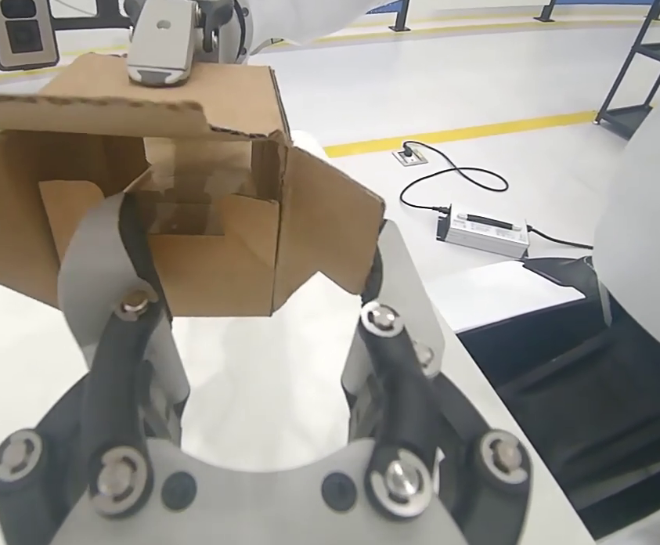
From the lens, the spot at pixel (95, 340) is about 85 mm away.
Looking through the camera, the spot at pixel (481, 290) is about 772 mm away.
The nearer to the camera, of the spot at pixel (262, 254) and the spot at pixel (581, 278), is the spot at pixel (262, 254).
Between the spot at pixel (262, 254) and the spot at pixel (481, 226), the distance is 1323 mm.
The distance between the lens and the spot at pixel (481, 226) is 1335 mm.
The segment joining the spot at pixel (95, 340) and the spot at pixel (225, 442) has a length of 239 mm.
From where the picture was taken, the spot at pixel (409, 241) is about 1367 mm away.
As the crow flies, the spot at pixel (409, 241) to the spot at pixel (481, 290) is 612 mm.
